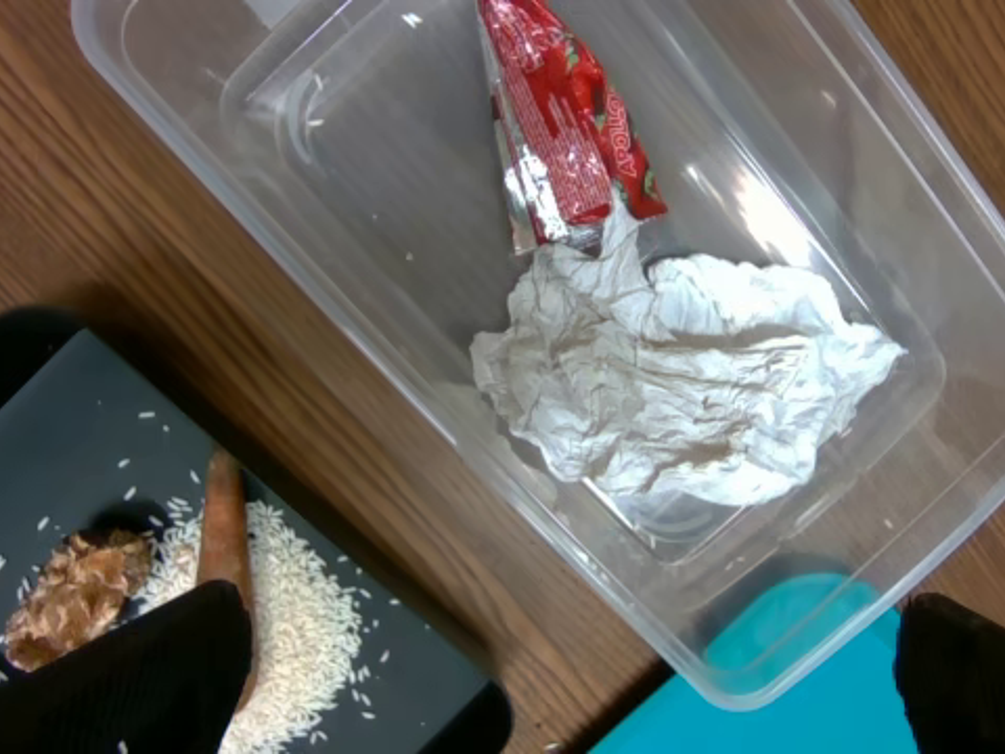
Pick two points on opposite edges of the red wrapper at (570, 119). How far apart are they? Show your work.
Physical size ~ 5.3 cm
Edge pixels: (497, 132), (625, 110)
Apparent size = sqrt((625 - 497)**2 + (132 - 110)**2) = 130 px
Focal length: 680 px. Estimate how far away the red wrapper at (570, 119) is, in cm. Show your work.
Distance = focal length * physical size / apparent size = 680 * 5.3 / 130 = 27.7 cm
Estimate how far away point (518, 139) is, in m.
0.28
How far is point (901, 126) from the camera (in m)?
0.23
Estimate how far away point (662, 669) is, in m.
0.35
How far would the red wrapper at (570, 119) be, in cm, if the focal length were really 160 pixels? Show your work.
Distance = focal length * physical size / apparent size = 160 * 5.3 / 130 = 6.5 cm
